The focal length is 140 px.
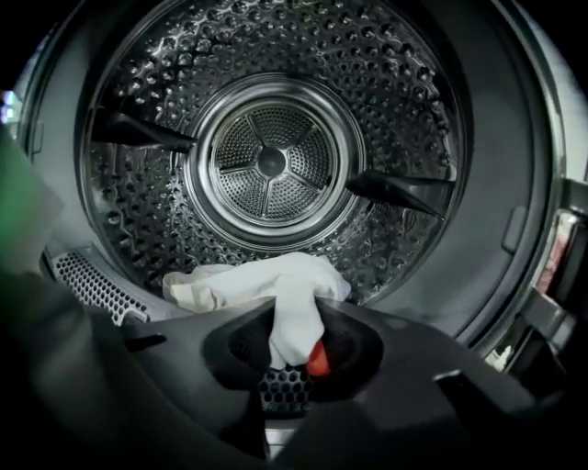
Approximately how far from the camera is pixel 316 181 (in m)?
0.452

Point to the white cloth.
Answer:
(275, 285)

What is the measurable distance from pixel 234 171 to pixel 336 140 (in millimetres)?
350

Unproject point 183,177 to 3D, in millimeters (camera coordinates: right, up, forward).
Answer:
(-360, 168, 357)

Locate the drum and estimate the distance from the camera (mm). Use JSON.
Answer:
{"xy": [271, 162], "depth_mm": 428}

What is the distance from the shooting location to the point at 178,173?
1.123 feet

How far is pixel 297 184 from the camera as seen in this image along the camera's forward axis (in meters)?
0.454

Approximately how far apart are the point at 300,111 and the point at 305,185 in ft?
0.823

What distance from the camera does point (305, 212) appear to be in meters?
0.478

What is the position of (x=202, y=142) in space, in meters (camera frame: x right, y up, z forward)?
(-0.303, 0.284, 0.357)

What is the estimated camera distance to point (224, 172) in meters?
0.420

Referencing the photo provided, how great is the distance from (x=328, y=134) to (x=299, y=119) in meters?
0.105

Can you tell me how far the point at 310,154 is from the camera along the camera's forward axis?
16.77 inches

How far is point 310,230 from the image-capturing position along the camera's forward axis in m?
0.470

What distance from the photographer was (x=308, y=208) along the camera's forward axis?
0.475 meters

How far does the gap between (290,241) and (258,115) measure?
0.440 m
